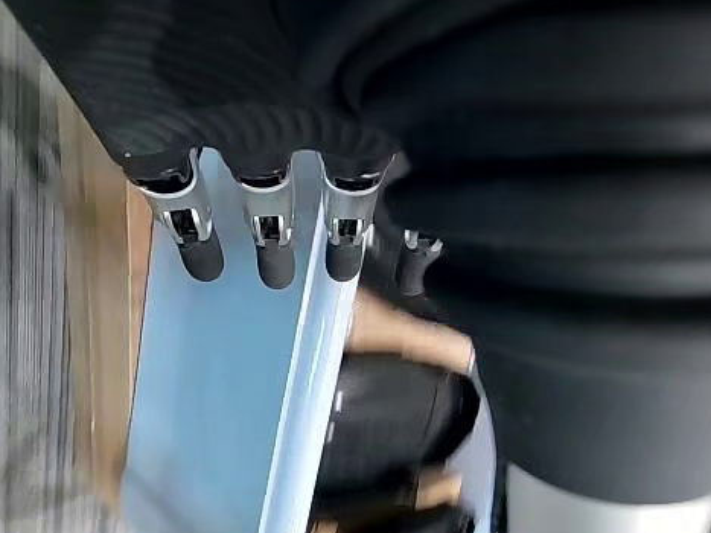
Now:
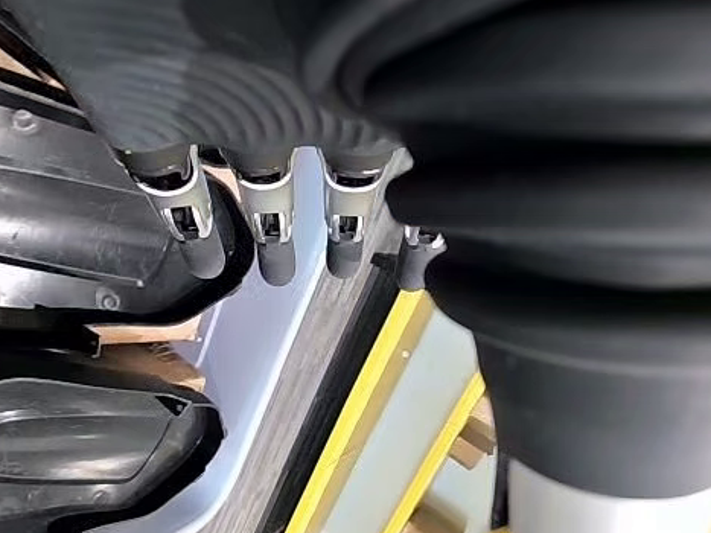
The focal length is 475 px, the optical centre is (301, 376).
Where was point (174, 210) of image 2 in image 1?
on the gripper
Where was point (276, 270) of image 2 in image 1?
on the gripper
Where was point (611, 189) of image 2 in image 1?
on the gripper
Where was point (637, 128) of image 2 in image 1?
on the gripper
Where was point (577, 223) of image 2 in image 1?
on the gripper
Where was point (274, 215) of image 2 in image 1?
on the gripper
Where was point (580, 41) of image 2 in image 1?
on the gripper
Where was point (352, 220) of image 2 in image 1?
on the gripper
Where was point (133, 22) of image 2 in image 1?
on the gripper
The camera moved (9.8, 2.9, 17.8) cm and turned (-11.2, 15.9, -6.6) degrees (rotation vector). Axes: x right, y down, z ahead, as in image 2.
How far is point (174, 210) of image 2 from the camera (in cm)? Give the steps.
In image 1: it moves with the camera, so can't triangulate
Depth ≈ 14.1 cm
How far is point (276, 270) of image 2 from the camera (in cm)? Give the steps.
In image 1: it moves with the camera, so can't triangulate
Depth ≈ 18.2 cm
